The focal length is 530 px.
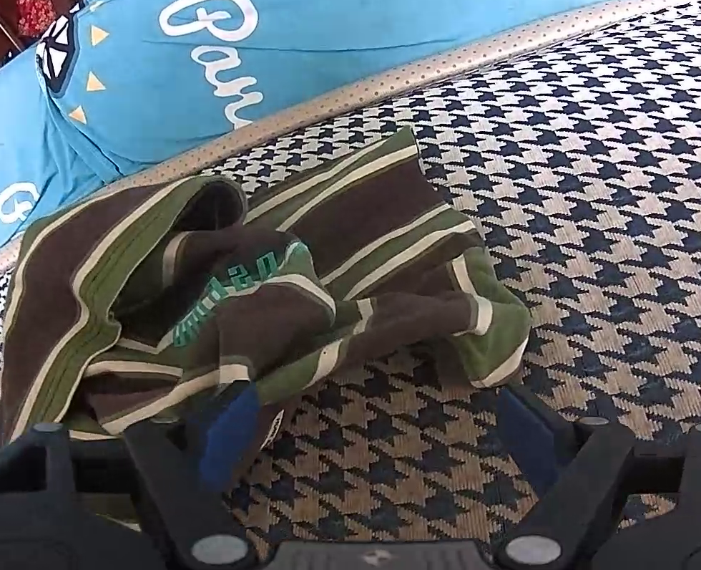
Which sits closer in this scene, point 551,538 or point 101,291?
point 551,538

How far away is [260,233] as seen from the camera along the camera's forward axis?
24.9 centimetres

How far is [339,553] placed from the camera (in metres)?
0.058

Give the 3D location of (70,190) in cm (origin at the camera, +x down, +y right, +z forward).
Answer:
(-9.3, -28.4, 48.1)

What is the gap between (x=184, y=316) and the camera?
0.262m

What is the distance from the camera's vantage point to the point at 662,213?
0.795 feet

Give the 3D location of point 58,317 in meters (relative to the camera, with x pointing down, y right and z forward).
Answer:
(0.019, -0.160, 0.261)

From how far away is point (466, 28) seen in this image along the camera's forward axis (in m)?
0.396

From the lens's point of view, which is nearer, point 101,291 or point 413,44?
point 101,291

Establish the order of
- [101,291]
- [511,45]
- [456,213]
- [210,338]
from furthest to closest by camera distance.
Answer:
[511,45], [456,213], [101,291], [210,338]

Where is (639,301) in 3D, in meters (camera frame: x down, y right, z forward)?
(0.009, 0.133, 0.221)

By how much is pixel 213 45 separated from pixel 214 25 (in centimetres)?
1.8

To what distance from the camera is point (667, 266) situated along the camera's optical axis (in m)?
0.224

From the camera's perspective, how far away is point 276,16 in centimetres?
39.9

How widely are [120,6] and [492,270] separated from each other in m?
0.395

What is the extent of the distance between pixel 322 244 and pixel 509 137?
13.8 cm

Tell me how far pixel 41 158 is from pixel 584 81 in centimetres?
49.3

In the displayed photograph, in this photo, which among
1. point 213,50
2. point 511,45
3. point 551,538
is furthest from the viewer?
point 213,50

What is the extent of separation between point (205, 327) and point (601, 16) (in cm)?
38.2

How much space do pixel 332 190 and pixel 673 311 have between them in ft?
0.635

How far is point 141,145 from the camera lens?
0.457m

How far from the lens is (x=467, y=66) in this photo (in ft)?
1.261

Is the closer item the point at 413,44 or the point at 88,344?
the point at 88,344
